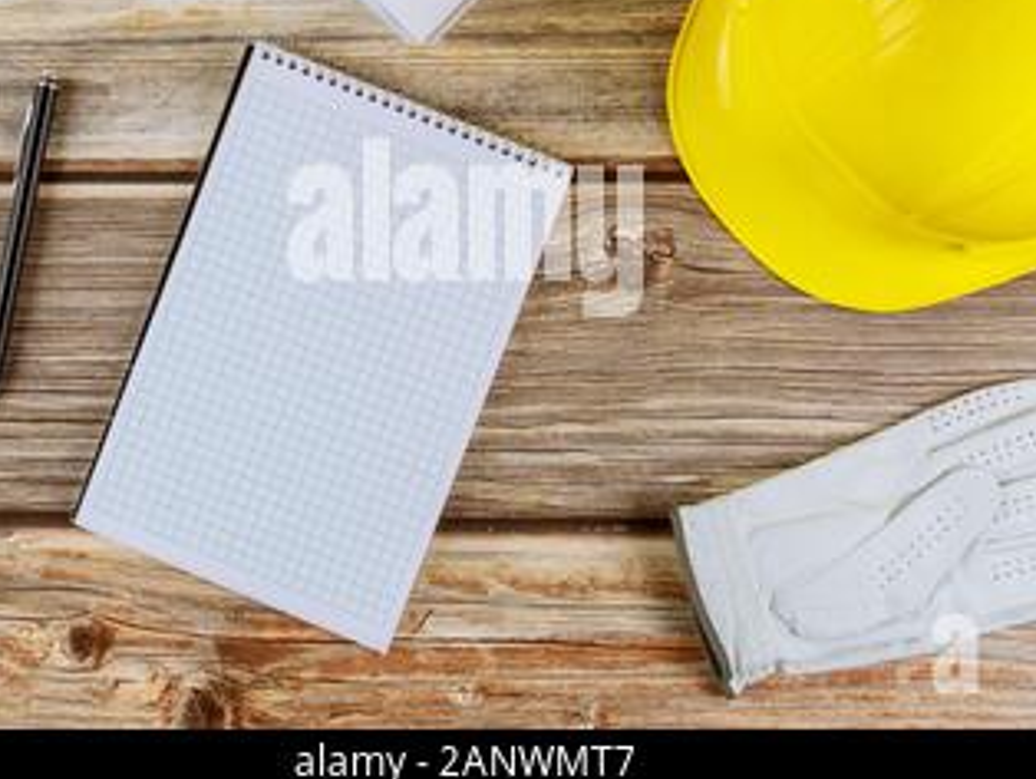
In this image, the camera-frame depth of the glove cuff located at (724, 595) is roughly 1068mm.
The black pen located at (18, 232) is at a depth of 1065mm.
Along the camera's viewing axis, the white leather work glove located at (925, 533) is 1077mm out.
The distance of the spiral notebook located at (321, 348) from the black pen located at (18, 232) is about 136mm.
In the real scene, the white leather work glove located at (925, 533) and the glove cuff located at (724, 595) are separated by 90mm, point to point.
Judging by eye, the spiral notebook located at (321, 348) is 1075mm from the camera.
